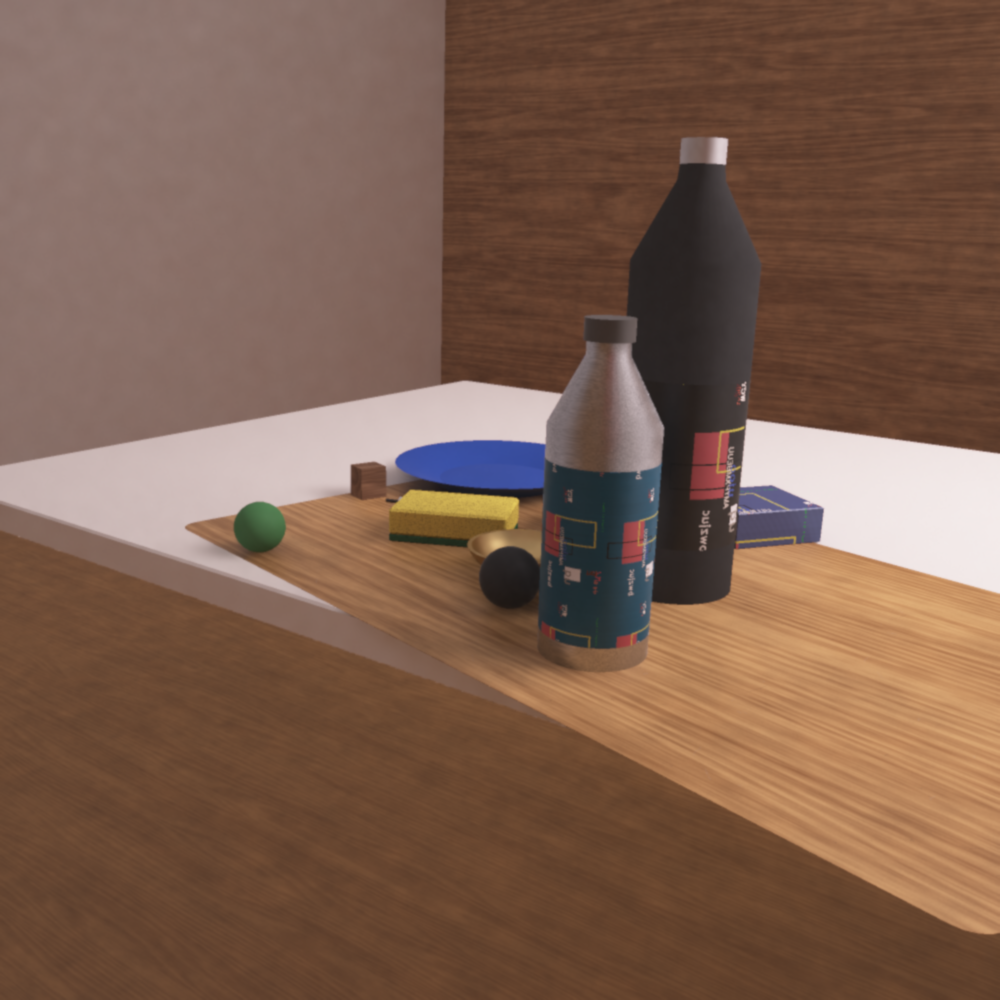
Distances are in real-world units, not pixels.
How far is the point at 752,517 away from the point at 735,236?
0.259m

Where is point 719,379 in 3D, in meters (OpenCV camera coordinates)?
(0.145, -0.080, 0.659)

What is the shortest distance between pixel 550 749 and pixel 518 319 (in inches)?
117.34

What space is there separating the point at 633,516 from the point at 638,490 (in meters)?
0.015

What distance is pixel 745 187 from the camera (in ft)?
12.413

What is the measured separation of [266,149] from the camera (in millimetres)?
3686

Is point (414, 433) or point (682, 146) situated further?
point (414, 433)

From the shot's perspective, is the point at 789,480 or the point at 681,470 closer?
the point at 681,470

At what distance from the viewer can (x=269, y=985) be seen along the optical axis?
3.978 ft

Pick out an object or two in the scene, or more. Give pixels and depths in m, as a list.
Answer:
- bottle [696,368]: 0.655 m
- ball [259,527]: 0.761 m

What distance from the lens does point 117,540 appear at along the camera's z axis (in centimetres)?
80.8

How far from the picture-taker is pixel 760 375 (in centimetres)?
390.1

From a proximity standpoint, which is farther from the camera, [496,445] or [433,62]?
[433,62]

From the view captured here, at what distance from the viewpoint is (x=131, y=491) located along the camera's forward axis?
94.5cm

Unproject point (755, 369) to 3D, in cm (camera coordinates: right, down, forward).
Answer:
(99.9, -51.1, 390.8)

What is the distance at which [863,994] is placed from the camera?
1225 mm

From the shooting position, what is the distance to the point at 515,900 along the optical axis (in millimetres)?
1377

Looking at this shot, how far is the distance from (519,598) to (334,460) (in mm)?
477
